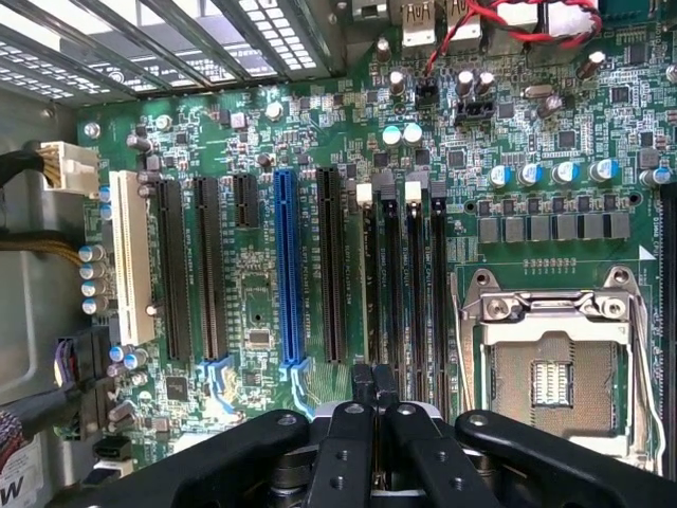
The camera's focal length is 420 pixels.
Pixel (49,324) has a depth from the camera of 8.1 inches.
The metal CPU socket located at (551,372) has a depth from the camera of 7.1 inches.
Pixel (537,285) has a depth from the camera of 7.1 inches.
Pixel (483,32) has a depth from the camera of 6.6 inches.
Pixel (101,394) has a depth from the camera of 8.4 inches.
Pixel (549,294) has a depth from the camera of 7.0 inches.
